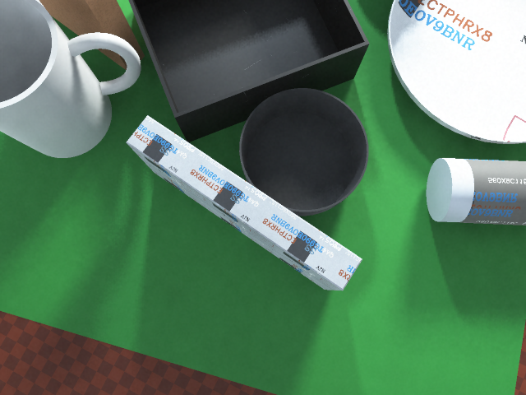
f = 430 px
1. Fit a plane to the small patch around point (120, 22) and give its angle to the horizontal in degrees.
90
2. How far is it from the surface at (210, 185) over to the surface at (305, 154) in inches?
4.2
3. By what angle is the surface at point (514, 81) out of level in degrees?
0
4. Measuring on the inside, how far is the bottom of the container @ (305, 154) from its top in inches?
1.4
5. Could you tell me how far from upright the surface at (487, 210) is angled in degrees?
43
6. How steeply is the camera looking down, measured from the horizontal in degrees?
78
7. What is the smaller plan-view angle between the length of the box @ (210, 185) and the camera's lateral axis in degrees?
34
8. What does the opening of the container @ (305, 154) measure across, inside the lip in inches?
3.5
